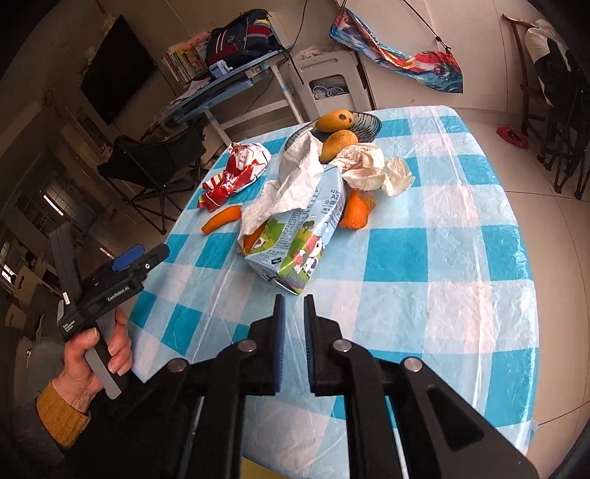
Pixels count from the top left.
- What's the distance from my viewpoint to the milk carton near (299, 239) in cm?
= 18.6
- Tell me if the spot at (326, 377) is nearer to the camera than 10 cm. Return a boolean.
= true
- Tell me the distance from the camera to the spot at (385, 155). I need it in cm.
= 26.0
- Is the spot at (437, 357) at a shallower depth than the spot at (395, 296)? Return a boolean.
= true
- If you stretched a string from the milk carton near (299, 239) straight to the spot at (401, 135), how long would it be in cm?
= 23.1
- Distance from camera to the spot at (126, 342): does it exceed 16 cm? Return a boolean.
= true
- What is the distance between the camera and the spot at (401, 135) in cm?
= 27.2
